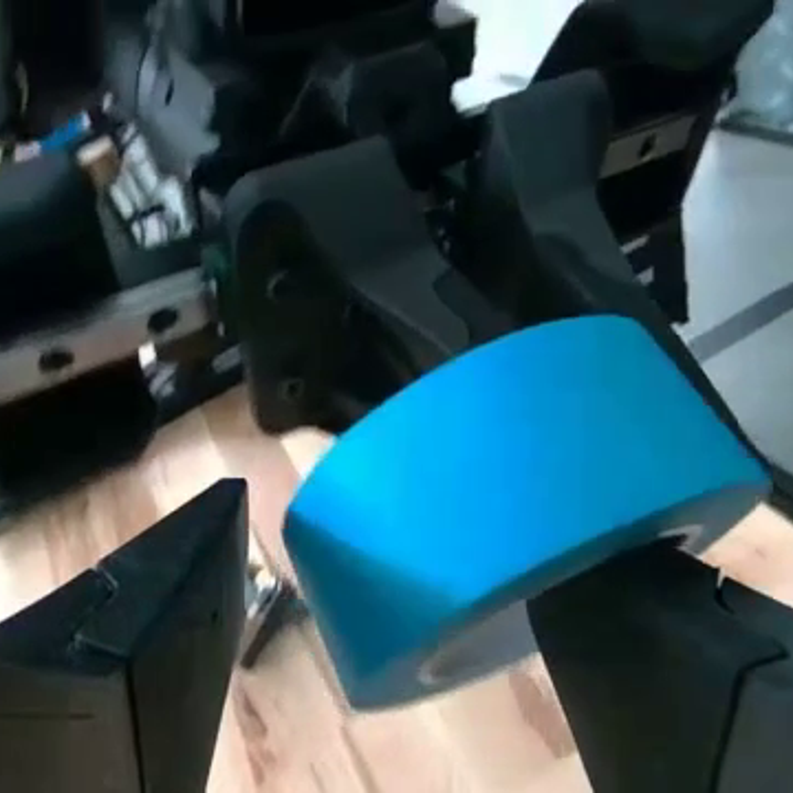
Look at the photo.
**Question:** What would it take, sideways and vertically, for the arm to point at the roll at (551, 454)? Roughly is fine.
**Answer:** 1in right; 1in up

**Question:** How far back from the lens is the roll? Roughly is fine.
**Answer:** About 3in

